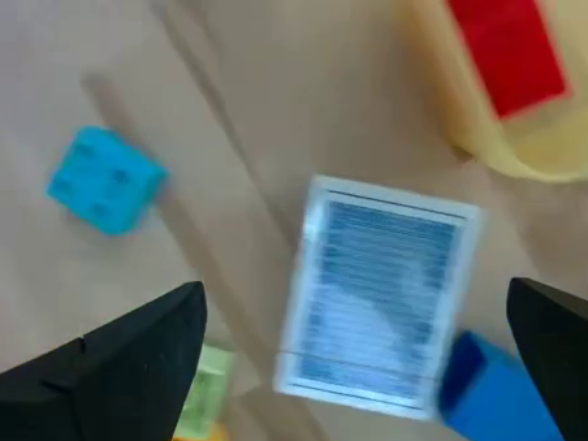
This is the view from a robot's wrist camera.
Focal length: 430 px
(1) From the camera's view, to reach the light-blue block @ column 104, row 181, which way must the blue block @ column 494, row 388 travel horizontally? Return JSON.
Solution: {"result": "left"}
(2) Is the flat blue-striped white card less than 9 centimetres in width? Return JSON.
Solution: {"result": true}
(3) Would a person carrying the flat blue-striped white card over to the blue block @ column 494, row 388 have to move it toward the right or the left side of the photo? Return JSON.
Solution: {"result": "right"}
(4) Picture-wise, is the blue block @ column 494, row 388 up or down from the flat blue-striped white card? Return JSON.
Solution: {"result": "down"}
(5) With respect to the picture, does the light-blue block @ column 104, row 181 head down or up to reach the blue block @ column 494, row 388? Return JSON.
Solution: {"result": "down"}
